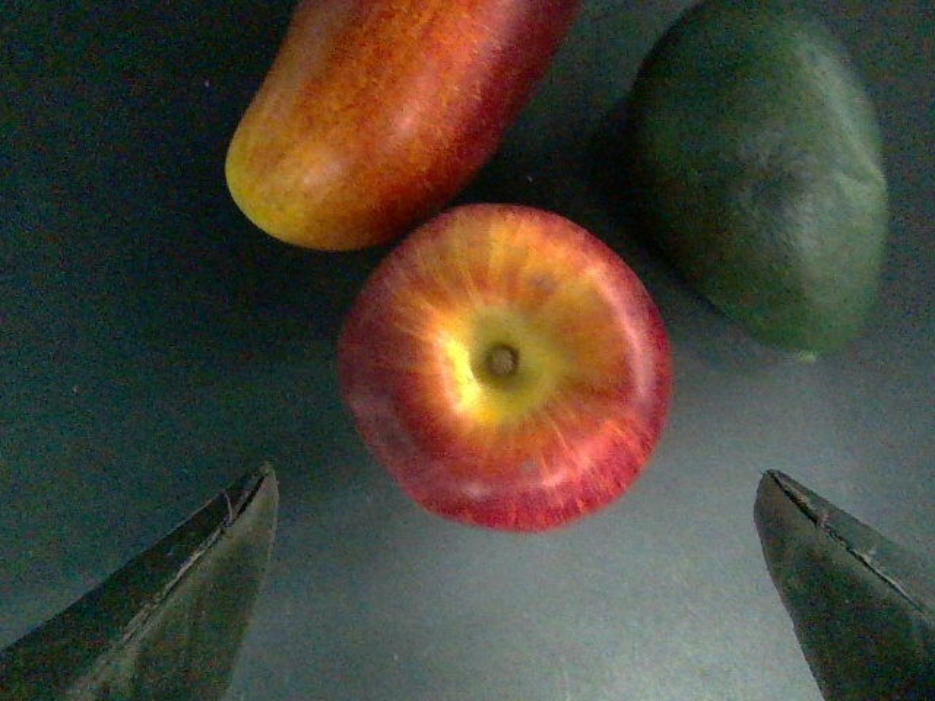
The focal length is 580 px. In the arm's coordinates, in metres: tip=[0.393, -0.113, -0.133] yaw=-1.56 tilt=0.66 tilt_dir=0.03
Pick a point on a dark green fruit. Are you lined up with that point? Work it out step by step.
Dark green fruit: pixel (761, 167)
Spot straight below the gripper: (509, 482)
Error right in the picture ~ 0.059 m
Error up in the picture ~ 0.071 m
Picture right, in the arm's axes = (cos(yaw), sin(yaw)) = (cos(-1.56), sin(-1.56)) = (0.011, -1.000)
Picture up, in the arm's axes = (-sin(yaw), cos(yaw)) = (1.000, 0.011)
Move = error right * picture right + error up * picture up = 0.059 * (0.011, -1.000) + 0.071 * (1.000, 0.011) = (0.072, -0.058) m
Goal = tip + move = (0.393, -0.113) + (0.072, -0.058) = (0.465, -0.171) m
Length of the move = sqrt(0.072**2 + (-0.058)**2) = 0.092 m
Lined up (within 0.02 m)? 0.092 >= 0.02, so no
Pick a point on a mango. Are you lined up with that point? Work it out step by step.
Mango: pixel (389, 111)
Spot straight below the gripper: (509, 482)
Error right in the picture ~ -0.027 m
Error up in the picture ~ 0.080 m
Picture right, in the arm's axes = (cos(yaw), sin(yaw)) = (cos(-1.56), sin(-1.56)) = (0.011, -1.000)
Picture up, in the arm's axes = (-sin(yaw), cos(yaw)) = (1.000, 0.011)
Move = error right * picture right + error up * picture up = -0.027 * (0.011, -1.000) + 0.080 * (1.000, 0.011) = (0.080, 0.028) m
Goal = tip + move = (0.393, -0.113) + (0.080, 0.028) = (0.473, -0.085) m
Length of the move = sqrt(0.080**2 + 0.028**2) = 0.085 m
Lined up (within 0.02 m)? 0.085 >= 0.02, so no
